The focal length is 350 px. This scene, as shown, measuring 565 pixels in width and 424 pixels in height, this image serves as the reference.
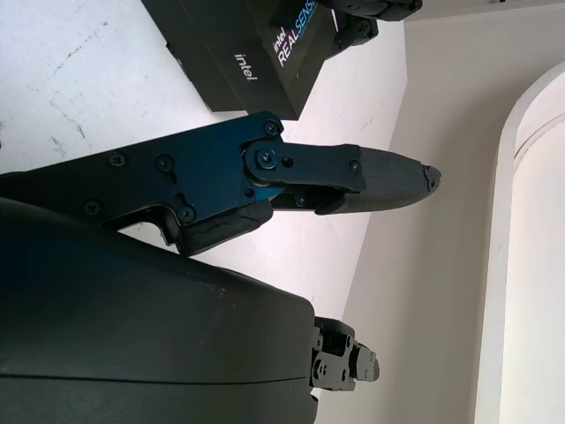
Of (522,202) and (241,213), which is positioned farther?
(522,202)

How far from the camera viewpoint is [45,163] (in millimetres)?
167

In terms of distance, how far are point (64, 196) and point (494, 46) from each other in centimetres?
134.6

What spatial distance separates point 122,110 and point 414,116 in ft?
3.361

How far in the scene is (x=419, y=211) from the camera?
89.8cm

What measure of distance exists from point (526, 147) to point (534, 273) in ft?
1.167

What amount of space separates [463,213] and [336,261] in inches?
16.84

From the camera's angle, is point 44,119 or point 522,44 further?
point 522,44

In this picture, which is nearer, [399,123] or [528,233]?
[528,233]

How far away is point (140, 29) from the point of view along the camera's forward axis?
7.98 inches

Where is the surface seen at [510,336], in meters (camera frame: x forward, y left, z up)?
(0.715, -0.460, -0.258)

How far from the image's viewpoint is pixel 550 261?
0.757 metres

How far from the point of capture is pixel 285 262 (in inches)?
17.40

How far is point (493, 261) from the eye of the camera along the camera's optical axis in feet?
2.185

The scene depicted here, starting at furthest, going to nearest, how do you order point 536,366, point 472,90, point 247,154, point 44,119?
1. point 472,90
2. point 536,366
3. point 44,119
4. point 247,154

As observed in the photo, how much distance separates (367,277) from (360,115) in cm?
39.8

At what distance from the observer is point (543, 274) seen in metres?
0.750

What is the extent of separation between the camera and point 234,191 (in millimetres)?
84

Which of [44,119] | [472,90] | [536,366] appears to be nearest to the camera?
[44,119]

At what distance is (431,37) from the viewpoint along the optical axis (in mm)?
1201

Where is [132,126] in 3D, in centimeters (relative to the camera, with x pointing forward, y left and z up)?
(20.7, 9.4, 5.2)

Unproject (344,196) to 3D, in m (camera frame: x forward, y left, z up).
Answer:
(0.098, -0.016, 0.005)

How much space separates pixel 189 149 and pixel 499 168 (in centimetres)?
83.6
